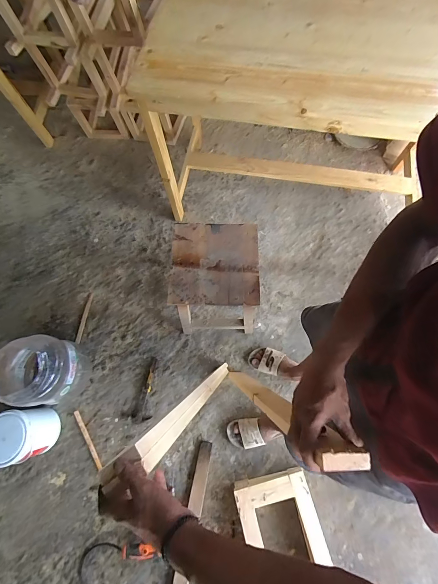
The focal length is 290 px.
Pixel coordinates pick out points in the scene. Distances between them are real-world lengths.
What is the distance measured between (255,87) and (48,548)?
171.9cm

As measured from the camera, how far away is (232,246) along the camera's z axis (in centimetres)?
96.7

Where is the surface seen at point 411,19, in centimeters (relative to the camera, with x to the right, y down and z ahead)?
(60.4, -85.5, 84.8)

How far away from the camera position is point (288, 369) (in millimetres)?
1179

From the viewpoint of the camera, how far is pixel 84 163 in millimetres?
1598

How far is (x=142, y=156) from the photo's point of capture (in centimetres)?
160.9

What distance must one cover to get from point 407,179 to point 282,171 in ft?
1.903

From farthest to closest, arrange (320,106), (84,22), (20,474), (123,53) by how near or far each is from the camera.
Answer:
(123,53)
(20,474)
(84,22)
(320,106)

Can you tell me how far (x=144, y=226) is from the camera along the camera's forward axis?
1.509 m

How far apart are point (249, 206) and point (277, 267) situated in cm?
37.1

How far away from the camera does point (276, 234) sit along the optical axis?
146.5 cm

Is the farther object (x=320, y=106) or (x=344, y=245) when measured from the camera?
(x=344, y=245)

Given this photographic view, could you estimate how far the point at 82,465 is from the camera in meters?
1.201

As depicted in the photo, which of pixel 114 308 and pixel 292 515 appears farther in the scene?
pixel 114 308

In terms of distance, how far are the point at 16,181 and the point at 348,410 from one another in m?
1.971

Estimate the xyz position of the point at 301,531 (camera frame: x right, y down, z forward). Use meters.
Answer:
(0.299, 0.862, 1.102)

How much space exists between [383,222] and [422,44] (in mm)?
772

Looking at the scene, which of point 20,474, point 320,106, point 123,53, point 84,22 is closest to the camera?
point 320,106

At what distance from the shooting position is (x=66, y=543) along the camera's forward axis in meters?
1.129

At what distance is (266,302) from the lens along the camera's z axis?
1.353 meters

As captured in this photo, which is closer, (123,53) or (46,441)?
(46,441)

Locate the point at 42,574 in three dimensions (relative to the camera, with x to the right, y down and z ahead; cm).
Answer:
(-63.6, 101.4, 111.0)

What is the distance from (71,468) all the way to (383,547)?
3.937ft
